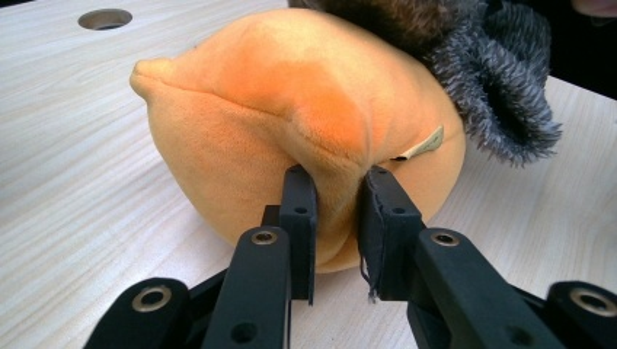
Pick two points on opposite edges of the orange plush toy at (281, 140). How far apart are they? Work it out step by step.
Real span ≈ 10.4 cm
Edges: (191, 199), (411, 58)
Span in pixels = √((411 − 191)² + (199 − 58)²) = 261 px
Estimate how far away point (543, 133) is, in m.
0.134
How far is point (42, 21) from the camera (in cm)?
30.7
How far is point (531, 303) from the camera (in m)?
0.061
